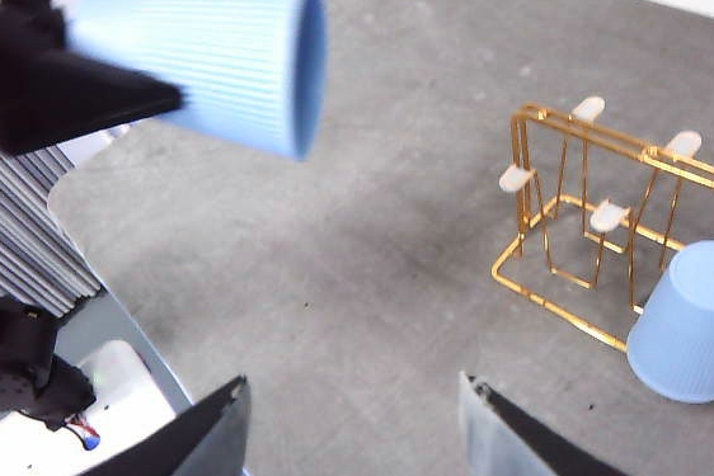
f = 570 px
**Question:** how much further forward from fingertips to the blue ribbed cup at (691, 335)
[centimeters] No need to be exact.
**Answer:** 24 cm

**Question:** What is the lateral distance, with direction, from the gripper tips to the blue ribbed cup at (691, 335)? [centimeters] No need to be exact.
**Answer:** right 22 cm

